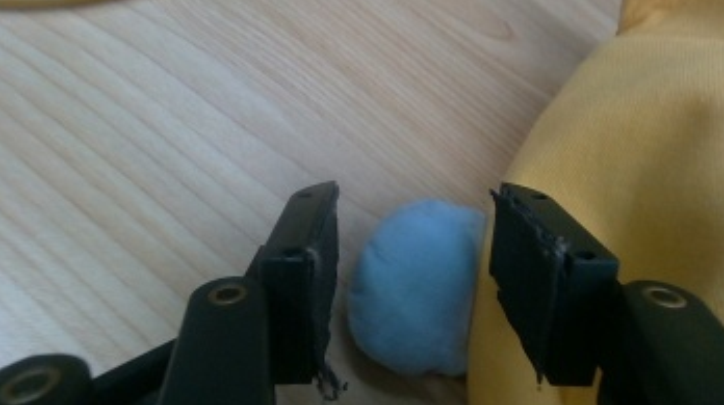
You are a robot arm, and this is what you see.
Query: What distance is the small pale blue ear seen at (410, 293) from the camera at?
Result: The small pale blue ear seen at (410, 293) appears at a camera distance of 10.4 cm.
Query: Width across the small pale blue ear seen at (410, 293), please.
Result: Side to side, the width of the small pale blue ear seen at (410, 293) is about 2.7 cm.
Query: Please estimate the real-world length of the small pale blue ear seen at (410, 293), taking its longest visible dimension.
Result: At its longest, the small pale blue ear seen at (410, 293) measures roughly 4.2 cm.
